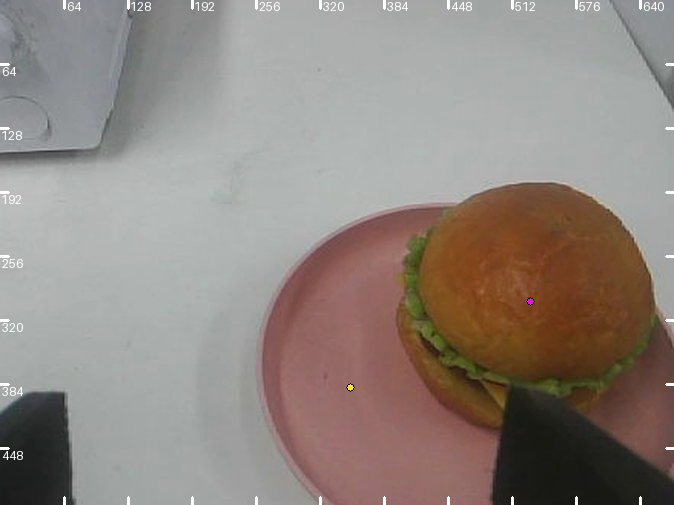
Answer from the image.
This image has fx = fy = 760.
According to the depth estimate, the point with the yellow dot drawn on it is 40.7 centimeters from the camera.
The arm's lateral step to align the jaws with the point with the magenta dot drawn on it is 10.8 centimeters to the right.
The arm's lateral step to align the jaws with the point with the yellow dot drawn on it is 4.2 centimeters to the right.
